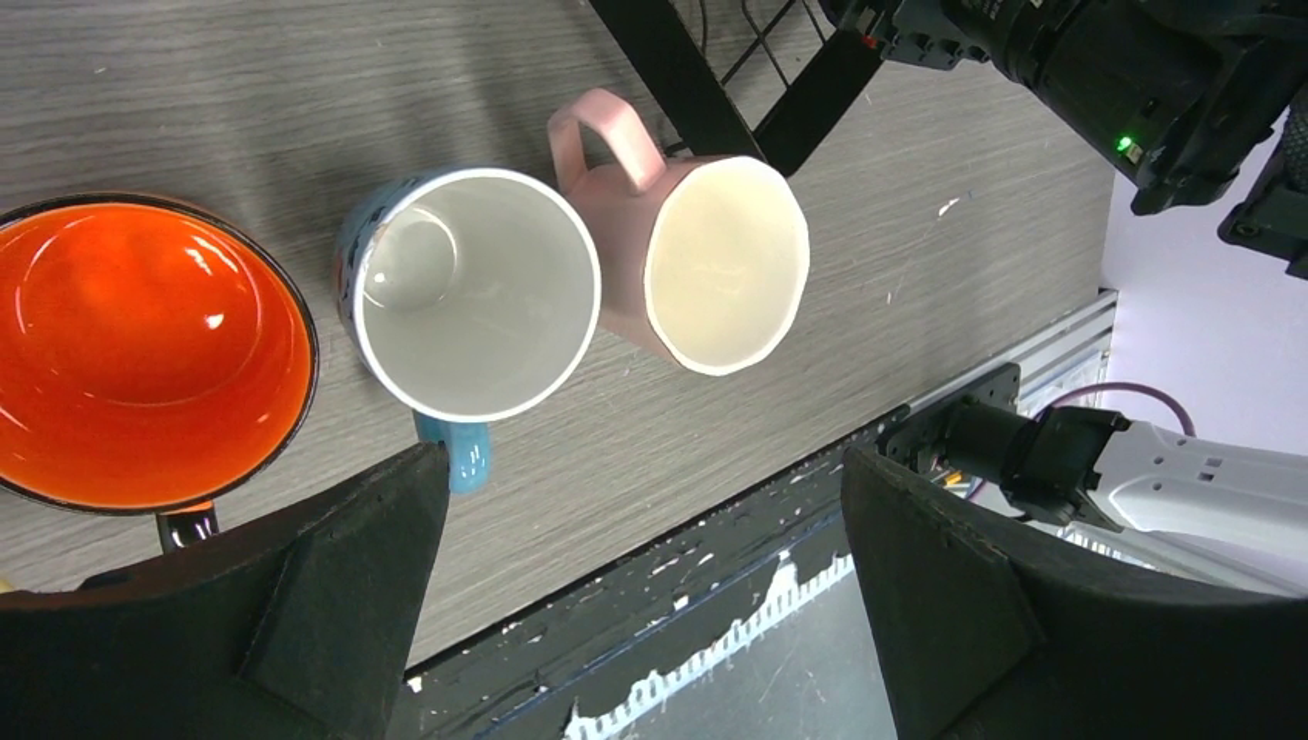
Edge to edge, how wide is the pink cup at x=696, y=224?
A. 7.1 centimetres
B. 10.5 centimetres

A

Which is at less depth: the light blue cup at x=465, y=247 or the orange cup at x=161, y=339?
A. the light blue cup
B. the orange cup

B

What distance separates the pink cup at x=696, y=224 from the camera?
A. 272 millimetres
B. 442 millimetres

A

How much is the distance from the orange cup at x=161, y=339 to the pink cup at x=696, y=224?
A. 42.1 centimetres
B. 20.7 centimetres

B

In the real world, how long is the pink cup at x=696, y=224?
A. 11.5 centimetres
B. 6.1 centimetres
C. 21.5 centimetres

A

